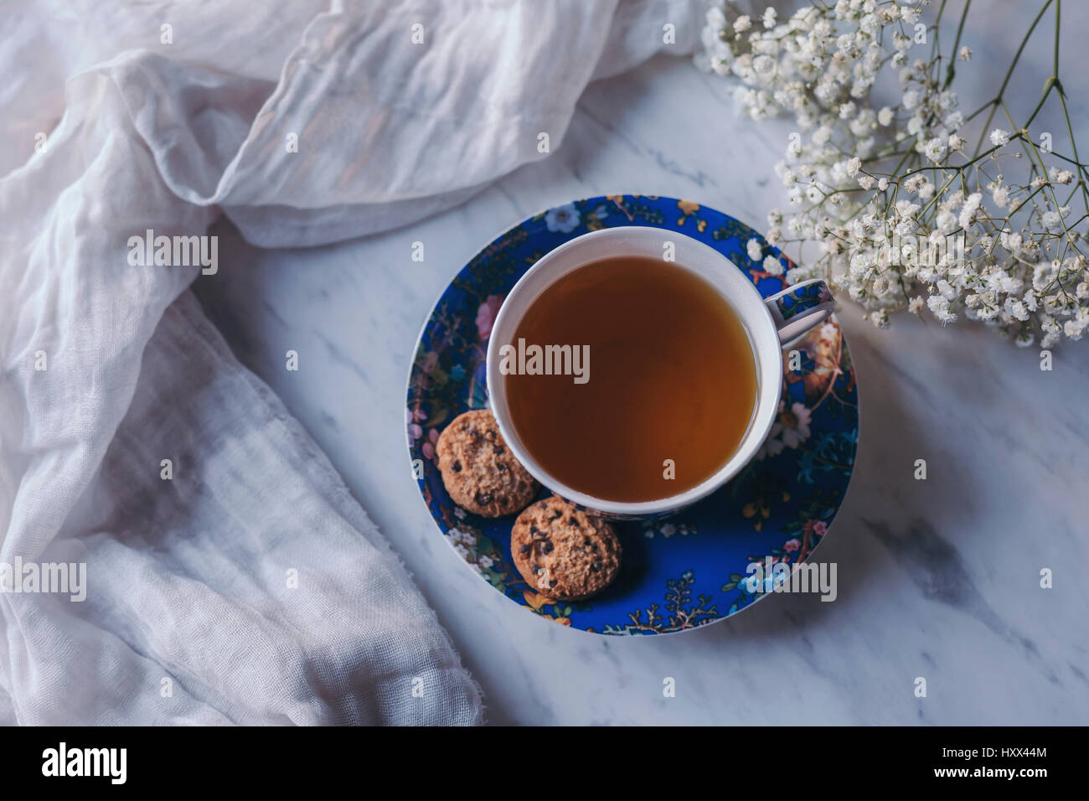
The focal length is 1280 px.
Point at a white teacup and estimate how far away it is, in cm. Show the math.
Position in the image: (735, 292)
Opposite edges: (490, 374), (830, 312)
Span in pixels = √((830 − 490)² + (374 − 312)²) = 346 px
Real span ≈ 11.2 cm
Depth = focal length × real span ÷ span in pixels = 1280 × 11.2 ÷ 346 = 41.4 cm
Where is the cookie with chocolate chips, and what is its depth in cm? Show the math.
Position in the image: (565, 550)
Opposite edges: (514, 522), (614, 578)
Span in pixels = √((614 − 514)² + (578 − 522)²) = 115 px
Real span ≈ 4.0 cm
Depth = focal length × real span ÷ span in pixels = 1280 × 4.0 ÷ 115 = 44.5 cm
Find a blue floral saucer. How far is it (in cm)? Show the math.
Position in the image: (700, 532)
Opposite edges: (436, 307), (815, 545)
Span in pixels = √((815 − 436)² + (545 − 307)²) = 448 px
Real span ≈ 15.7 cm
Depth = focal length × real span ÷ span in pixels = 1280 × 15.7 ÷ 448 = 44.9 cm
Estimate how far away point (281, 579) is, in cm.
46.8
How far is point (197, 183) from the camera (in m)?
0.476
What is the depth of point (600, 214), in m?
0.457
